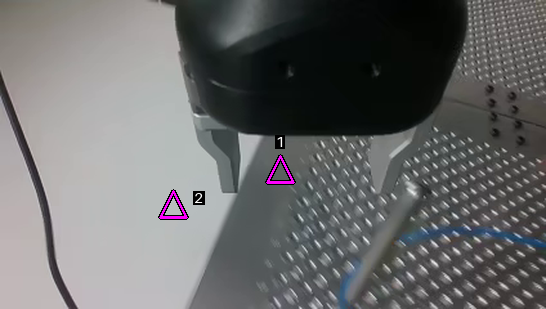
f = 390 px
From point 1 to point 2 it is 11 centimeters.
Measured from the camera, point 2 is 35 centimeters away.
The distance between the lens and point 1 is 39 centimeters.
